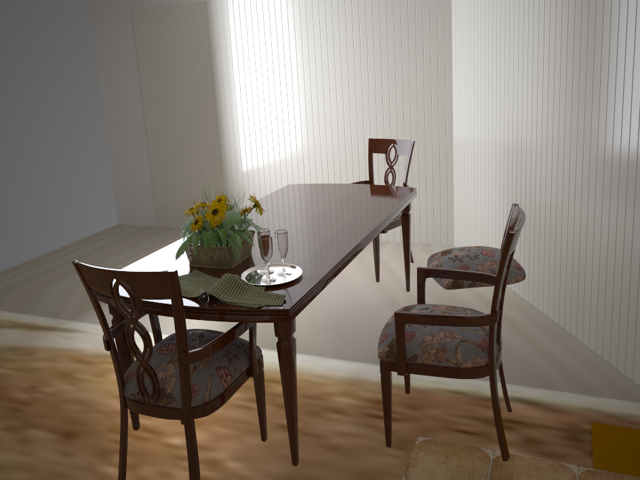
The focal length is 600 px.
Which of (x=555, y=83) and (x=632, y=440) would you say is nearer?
(x=632, y=440)

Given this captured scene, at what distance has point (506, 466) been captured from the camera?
2186mm

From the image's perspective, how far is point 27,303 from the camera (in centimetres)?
396

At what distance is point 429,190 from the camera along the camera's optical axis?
4492 mm

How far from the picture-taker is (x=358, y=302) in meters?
3.65

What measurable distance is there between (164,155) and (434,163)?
2.43 meters

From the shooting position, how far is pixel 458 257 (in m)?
2.51

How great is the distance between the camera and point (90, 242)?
5.23m

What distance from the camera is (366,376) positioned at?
284cm

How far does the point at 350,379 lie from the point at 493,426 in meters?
0.68

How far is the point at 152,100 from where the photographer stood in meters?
5.19

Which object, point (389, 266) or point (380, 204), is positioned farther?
point (389, 266)

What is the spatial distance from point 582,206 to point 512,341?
2.49 feet

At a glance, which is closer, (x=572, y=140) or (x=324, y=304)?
(x=572, y=140)

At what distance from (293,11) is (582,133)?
255cm

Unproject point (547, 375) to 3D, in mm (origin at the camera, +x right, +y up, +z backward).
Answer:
(1023, -605, -2752)

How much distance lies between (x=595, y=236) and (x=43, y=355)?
9.34 feet

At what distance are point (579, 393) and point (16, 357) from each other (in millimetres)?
2775

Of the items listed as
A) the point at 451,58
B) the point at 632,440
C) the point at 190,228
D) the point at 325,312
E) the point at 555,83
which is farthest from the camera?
the point at 451,58

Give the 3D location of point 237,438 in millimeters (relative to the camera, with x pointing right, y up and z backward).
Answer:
(-326, -784, -2447)

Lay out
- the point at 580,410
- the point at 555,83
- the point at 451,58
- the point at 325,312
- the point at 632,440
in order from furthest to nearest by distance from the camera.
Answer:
the point at 451,58
the point at 325,312
the point at 555,83
the point at 580,410
the point at 632,440

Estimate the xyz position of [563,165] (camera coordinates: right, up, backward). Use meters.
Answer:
(1.21, 0.37, -2.96)

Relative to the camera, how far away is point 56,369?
308 cm
